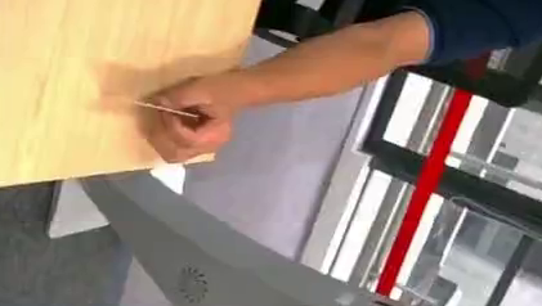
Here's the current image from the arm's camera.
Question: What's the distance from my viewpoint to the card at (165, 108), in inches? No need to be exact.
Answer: 23

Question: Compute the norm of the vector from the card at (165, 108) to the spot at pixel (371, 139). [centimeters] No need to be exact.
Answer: 303

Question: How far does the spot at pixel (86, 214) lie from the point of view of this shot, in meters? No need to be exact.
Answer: 1.65

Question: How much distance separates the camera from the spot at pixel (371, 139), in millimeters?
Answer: 3524

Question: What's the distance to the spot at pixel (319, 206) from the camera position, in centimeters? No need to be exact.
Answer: 356

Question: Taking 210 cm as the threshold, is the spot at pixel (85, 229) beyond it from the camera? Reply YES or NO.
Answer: NO.

